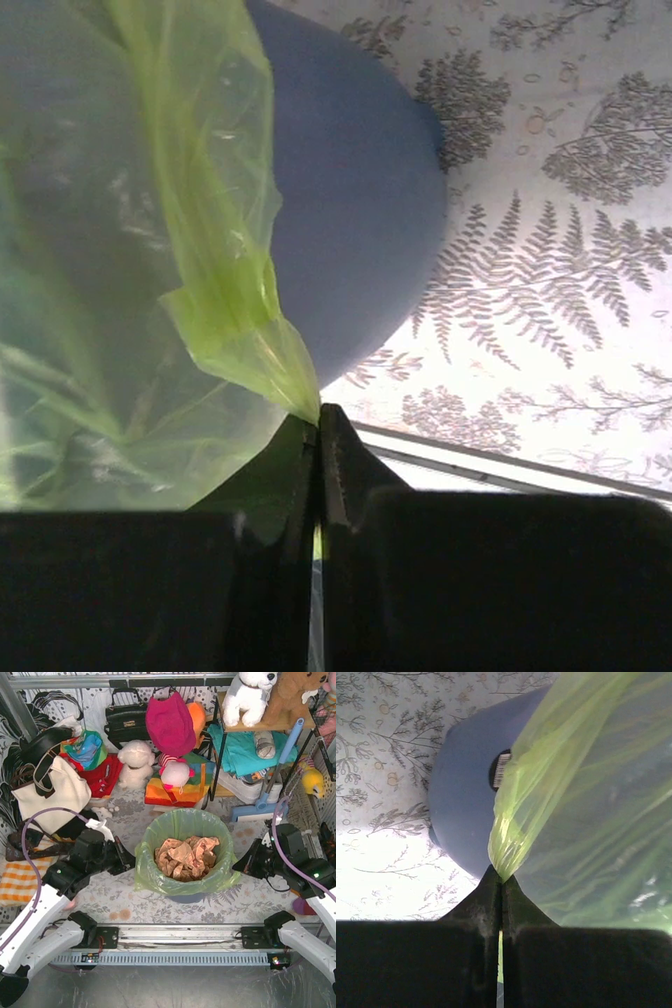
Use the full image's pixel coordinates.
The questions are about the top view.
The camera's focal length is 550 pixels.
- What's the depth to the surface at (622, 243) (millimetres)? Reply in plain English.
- 281 mm from the camera.
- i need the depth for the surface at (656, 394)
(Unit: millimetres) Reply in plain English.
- Approximately 290 mm.
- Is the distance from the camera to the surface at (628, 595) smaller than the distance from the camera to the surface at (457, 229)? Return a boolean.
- True
